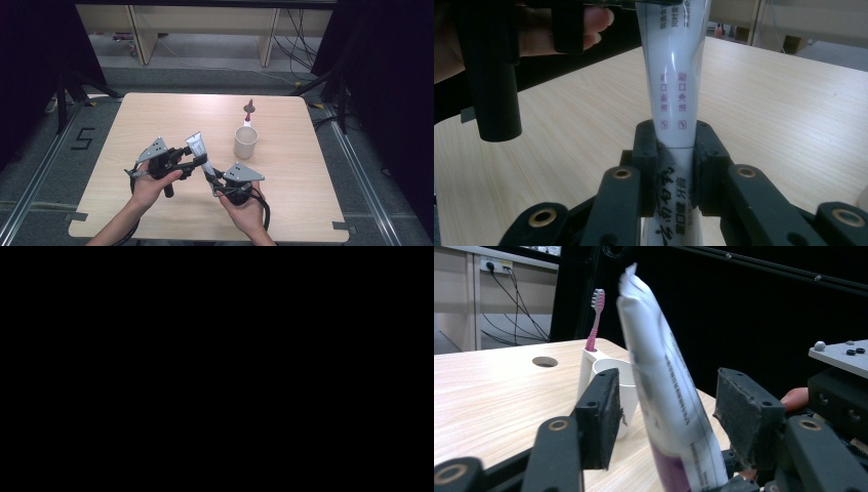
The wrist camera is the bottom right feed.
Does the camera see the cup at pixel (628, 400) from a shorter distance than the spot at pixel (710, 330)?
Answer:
yes
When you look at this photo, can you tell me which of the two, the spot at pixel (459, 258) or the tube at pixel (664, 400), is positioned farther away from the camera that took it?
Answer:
Given the spot at pixel (459, 258) and the tube at pixel (664, 400), the farther one from the lens is the spot at pixel (459, 258).
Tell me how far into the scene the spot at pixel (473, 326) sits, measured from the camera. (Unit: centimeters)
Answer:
From the lens, the spot at pixel (473, 326) is about 133 cm away.
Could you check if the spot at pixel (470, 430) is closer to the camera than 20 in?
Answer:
yes
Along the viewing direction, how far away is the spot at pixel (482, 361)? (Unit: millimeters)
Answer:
The camera is separated from the spot at pixel (482, 361) by 392 mm.
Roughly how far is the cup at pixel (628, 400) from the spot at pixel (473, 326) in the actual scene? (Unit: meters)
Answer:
The segment joining the cup at pixel (628, 400) and the spot at pixel (473, 326) has a length of 1.51 m.
